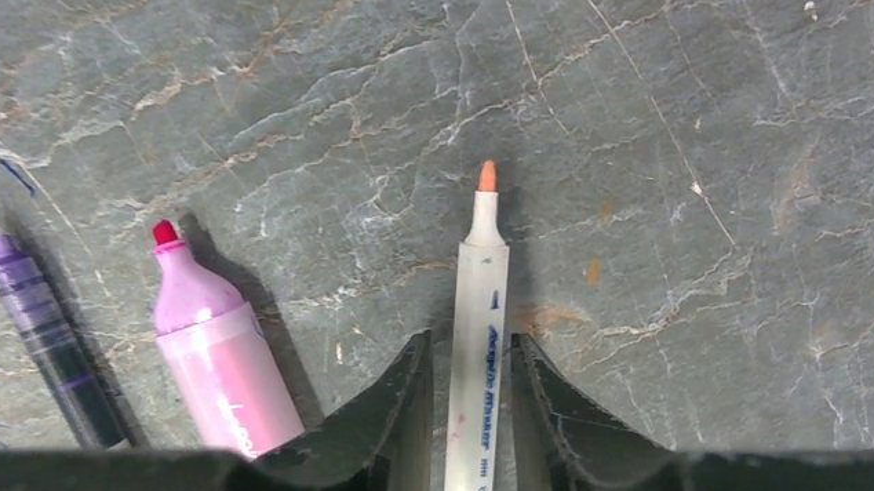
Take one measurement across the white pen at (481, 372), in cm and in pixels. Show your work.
Actual size ≈ 1.2 cm
Edges: (451, 371), (500, 374)
Size in the image = √((500 − 451)² + (374 − 371)²) = 49 px
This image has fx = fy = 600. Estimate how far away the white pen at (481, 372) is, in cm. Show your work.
Distance from the camera = focal length × actual size / size in the image = 600 × 1.2 / 49 = 14.7 cm
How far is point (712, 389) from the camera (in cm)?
16.7
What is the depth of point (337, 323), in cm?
15.5
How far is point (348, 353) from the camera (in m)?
0.157
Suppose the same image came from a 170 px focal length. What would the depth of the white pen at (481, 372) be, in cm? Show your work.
Distance from the camera = focal length × actual size / size in the image = 170 × 1.2 / 49 = 4.2 cm
